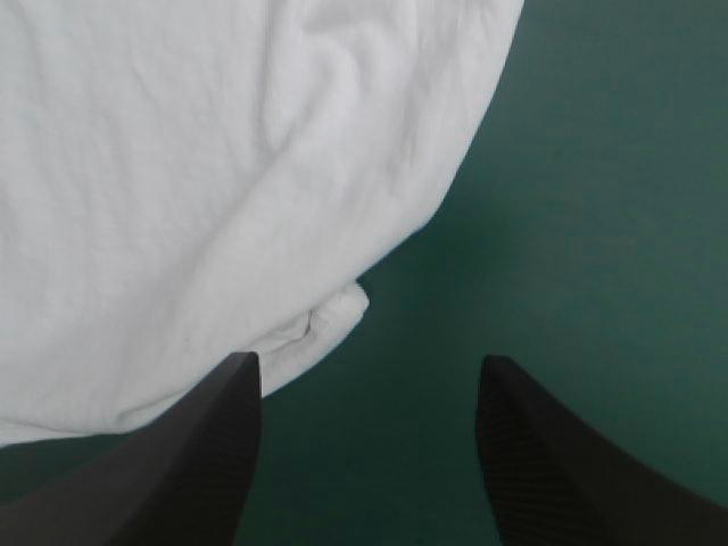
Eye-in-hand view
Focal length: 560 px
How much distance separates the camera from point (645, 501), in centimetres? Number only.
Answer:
6.9
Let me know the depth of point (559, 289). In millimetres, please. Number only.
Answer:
220
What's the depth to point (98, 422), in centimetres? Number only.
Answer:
25.1
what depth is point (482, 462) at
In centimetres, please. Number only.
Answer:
11.6
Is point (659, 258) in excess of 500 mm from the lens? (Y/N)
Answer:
N
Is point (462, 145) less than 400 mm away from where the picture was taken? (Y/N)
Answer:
Y
